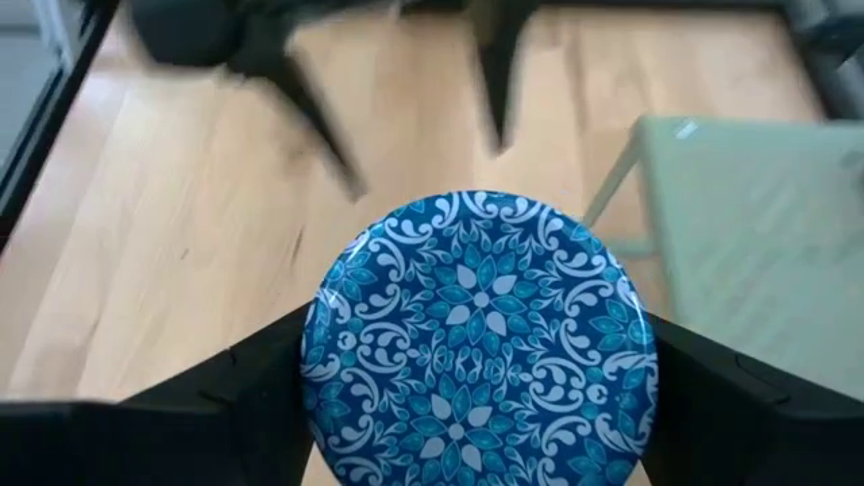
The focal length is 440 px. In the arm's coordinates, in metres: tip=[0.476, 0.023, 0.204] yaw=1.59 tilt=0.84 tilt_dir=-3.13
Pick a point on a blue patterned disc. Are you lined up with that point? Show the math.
Blue patterned disc: at (481, 336)
Going straight down, the gripper lands at: (472, 314)
Gap right in the picture: about -0.001 m
Gap up in the picture: about -0.013 m
Picture right, in the arm's axes = (cos(yaw), sin(yaw)) = (cos(1.59), sin(1.59)) = (-0.019, 1.000)
Picture up, in the arm's axes = (-sin(yaw), cos(yaw)) = (-1.000, -0.019)
Move = gap right * picture right + gap up * picture up = -0.001 * (-0.019, 1.000) + (-0.013) * (-1.000, -0.019) = (0.013, -0.001) m
Goal = tip + move = (0.476, 0.023) + (0.013, -0.001) = (0.489, 0.022) m
Distance to move = sqrt(0.013^2 + (-0.001)^2) = 0.013 m
Lined up (within 0.02 m)? 0.013 < 0.02, so yes
